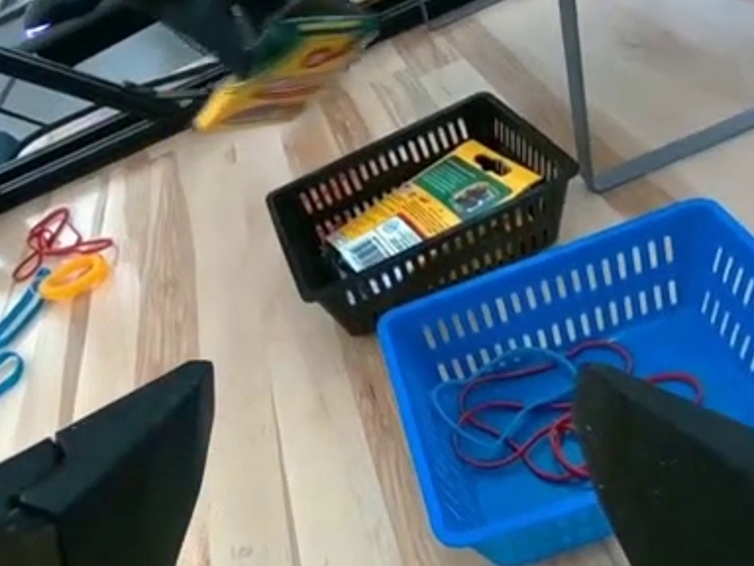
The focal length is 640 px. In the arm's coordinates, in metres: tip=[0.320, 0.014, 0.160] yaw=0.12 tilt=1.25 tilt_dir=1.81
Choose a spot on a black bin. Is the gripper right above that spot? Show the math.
Black bin: at (315, 205)
Where the gripper would land: below the image
Error right in the image ≈ -0.072 m
Error up in the image ≈ 0.270 m
Image right, in the arm's axes = (cos(yaw), sin(yaw)) = (cos(0.12), sin(0.12)) = (0.993, 0.120)
Image up, in the arm's axes = (-sin(yaw), cos(yaw)) = (-0.120, 0.993)
Move = error right × image right + error up × image up = -0.072 × (0.993, 0.120) + 0.270 × (-0.120, 0.993) = (-0.104, 0.259) m
Target = tip + move = (0.320, 0.014) + (-0.104, 0.259) = (0.216, 0.273) m
Distance to move = √((-0.104)² + 0.259²) = 0.279 m
Lined up (within 0.02 m)? 0.279 ≥ 0.02, so no
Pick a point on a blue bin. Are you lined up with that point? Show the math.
Blue bin: at (672, 285)
Where the gripper would land: below the image
Error right in the image ≈ 0.097 m
Error up in the image ≈ 0.148 m
Image right, in the arm's axes = (cos(yaw), sin(yaw)) = (cos(0.12), sin(0.12)) = (0.993, 0.120)
Image up, in the arm's axes = (-sin(yaw), cos(yaw)) = (-0.120, 0.993)
Move = error right × image right + error up × image up = 0.097 × (0.993, 0.120) + 0.148 × (-0.120, 0.993) = (0.079, 0.159) m
Target = tip + move = (0.320, 0.014) + (0.079, 0.159) = (0.399, 0.173) m
Distance to move = √(0.079² + 0.159²) = 0.178 m
Lined up (within 0.02 m)? 0.178 ≥ 0.02, so no
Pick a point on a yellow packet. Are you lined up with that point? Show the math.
Yellow packet: at (476, 177)
Where the gripper would land: below the image
Error right in the image ≈ 0.029 m
Error up in the image ≈ 0.254 m
Image right, in the arm's axes = (cos(yaw), sin(yaw)) = (cos(0.12), sin(0.12)) = (0.993, 0.120)
Image up, in the arm's axes = (-sin(yaw), cos(yaw)) = (-0.120, 0.993)
Move = error right × image right + error up × image up = 0.029 × (0.993, 0.120) + 0.254 × (-0.120, 0.993) = (-0.002, 0.256) m
Target = tip + move = (0.320, 0.014) + (-0.002, 0.256) = (0.318, 0.270) m
Distance to move = √((-0.002)² + 0.256²) = 0.256 m
Lined up (within 0.02 m)? 0.256 ≥ 0.02, so no
